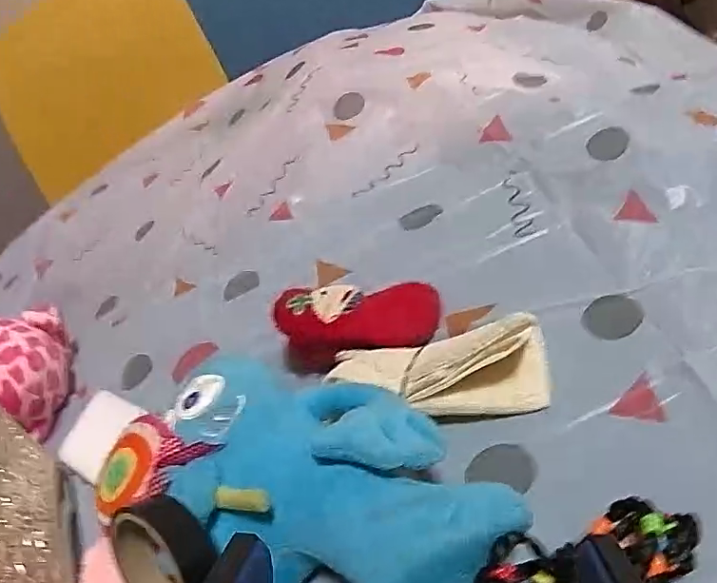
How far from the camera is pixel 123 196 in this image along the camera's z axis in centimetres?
70.8

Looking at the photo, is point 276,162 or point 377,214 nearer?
point 377,214

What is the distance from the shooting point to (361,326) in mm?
306

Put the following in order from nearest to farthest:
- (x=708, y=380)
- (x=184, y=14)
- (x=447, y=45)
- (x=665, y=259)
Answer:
1. (x=708, y=380)
2. (x=665, y=259)
3. (x=447, y=45)
4. (x=184, y=14)

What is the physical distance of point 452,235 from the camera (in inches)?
14.77

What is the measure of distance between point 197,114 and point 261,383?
62.6 cm

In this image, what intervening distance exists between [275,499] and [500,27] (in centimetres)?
57.4

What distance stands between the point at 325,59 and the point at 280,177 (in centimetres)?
18.5

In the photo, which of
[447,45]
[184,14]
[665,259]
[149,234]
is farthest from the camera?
[184,14]

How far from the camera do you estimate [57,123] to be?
0.876m

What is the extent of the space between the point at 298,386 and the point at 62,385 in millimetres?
217

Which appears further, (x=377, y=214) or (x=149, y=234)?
(x=149, y=234)

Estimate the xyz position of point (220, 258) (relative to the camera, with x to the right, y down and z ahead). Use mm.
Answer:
(-116, -30, 482)

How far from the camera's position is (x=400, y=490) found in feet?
0.641

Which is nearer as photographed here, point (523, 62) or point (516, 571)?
point (516, 571)

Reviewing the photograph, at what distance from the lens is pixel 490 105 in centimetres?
43.0

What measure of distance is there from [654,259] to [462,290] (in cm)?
11.1

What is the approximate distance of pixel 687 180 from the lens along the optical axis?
0.321 m

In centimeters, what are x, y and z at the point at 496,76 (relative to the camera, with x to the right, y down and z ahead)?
(11.3, -18.8, 47.0)

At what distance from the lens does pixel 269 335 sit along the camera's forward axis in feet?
1.226

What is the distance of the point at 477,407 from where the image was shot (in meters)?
0.258

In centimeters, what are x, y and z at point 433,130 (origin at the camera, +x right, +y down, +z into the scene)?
(5.7, -13.0, 45.3)

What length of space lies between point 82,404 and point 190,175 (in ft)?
1.071
